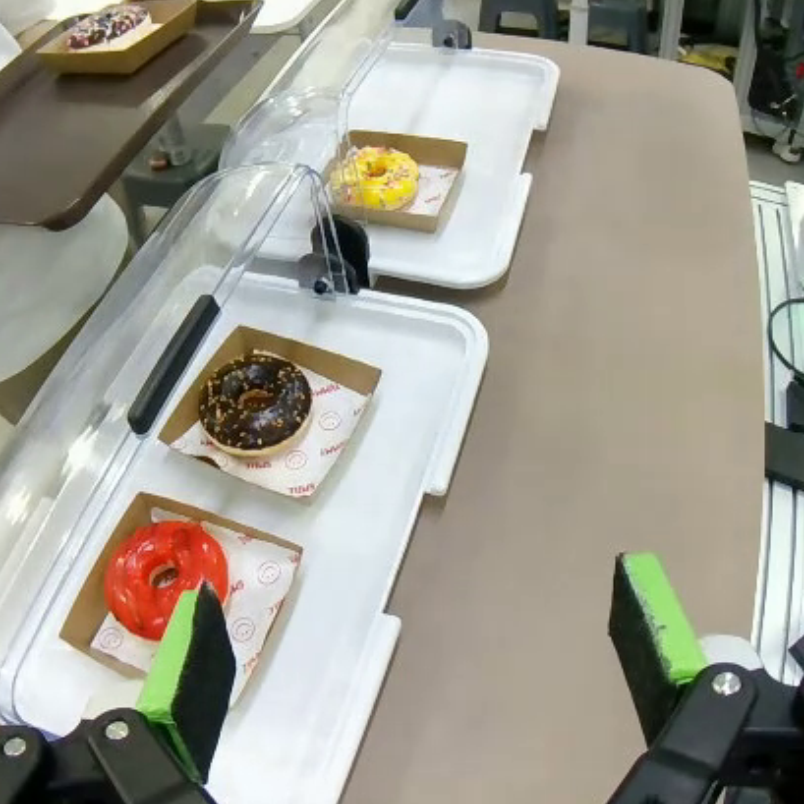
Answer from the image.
The true width of the chocolate sprinkled donut at (x=258, y=400) is 89 mm.
Between the chocolate sprinkled donut at (x=258, y=400) and the brown cardboard box at (x=87, y=614), the more distant from the lens is the chocolate sprinkled donut.
Seen from the camera, the white serving tray at (x=291, y=734) lies at a depth of 430 mm.
